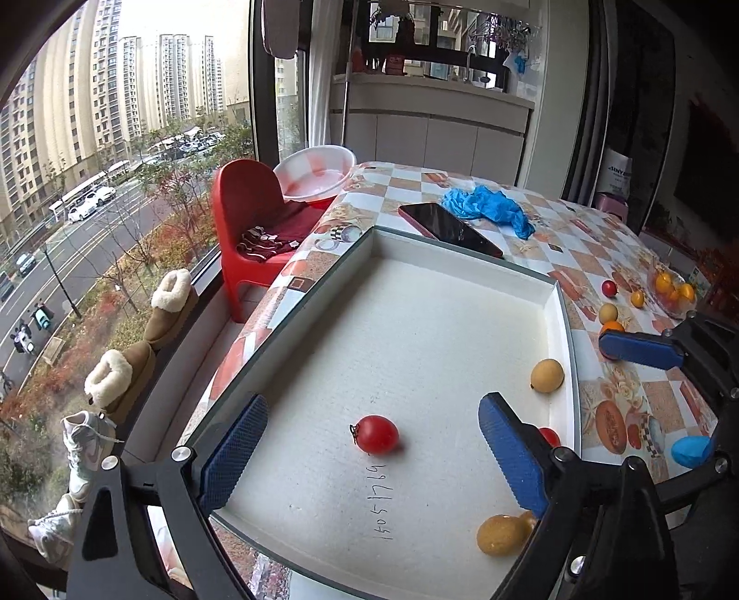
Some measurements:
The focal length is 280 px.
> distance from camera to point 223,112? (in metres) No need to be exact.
1.01 metres
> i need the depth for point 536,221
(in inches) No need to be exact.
18 inches
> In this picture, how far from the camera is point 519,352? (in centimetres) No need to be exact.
22 centimetres
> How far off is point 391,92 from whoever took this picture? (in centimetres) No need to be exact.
121 centimetres
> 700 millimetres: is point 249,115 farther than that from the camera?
yep
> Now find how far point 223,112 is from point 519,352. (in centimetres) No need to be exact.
158 centimetres
